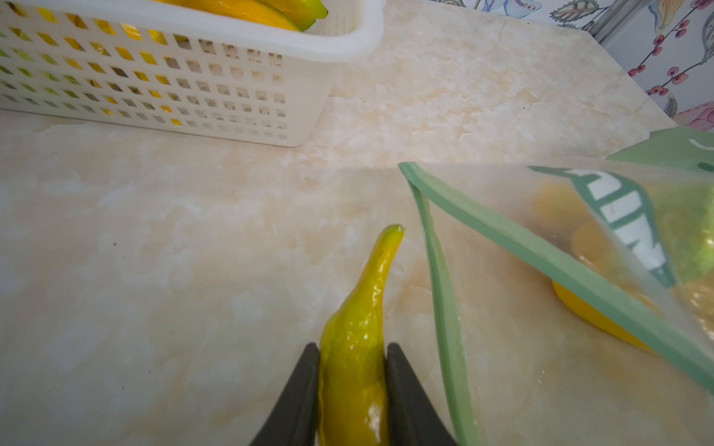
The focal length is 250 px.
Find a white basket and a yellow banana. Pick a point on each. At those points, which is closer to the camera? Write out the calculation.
White basket: at (234, 79), depth ≈ 13.8 cm
Yellow banana: at (353, 384), depth ≈ 7.6 cm
Depths: 7.6 < 13.8
Answer: yellow banana
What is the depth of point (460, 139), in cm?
26.5
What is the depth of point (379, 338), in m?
0.085
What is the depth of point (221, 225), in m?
0.171
